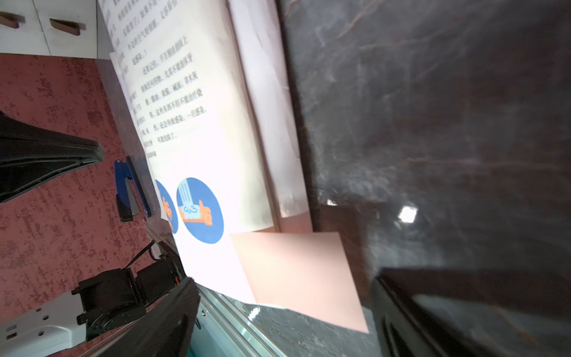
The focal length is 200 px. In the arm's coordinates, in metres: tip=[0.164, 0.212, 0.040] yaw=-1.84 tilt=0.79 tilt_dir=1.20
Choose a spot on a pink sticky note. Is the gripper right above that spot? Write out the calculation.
Pink sticky note: at (284, 278)
Spot straight below the gripper: (323, 253)
Error right in the image ≈ -0.020 m
Error up in the image ≈ -0.023 m
Image right, in the arm's axes = (cos(yaw), sin(yaw)) = (cos(-1.84), sin(-1.84)) = (-0.266, -0.964)
Image up, in the arm's axes = (-sin(yaw), cos(yaw)) = (0.964, -0.266)
Move = error right * image right + error up * image up = -0.020 * (-0.266, -0.964) + (-0.023) * (0.964, -0.266) = (-0.017, 0.025) m
New position = tip + move = (0.164, 0.212) + (-0.017, 0.025) = (0.147, 0.237) m
Distance to move = sqrt((-0.017)^2 + 0.025^2) = 0.030 m
Lined up (within 0.02 m)? 0.030 >= 0.02, so no
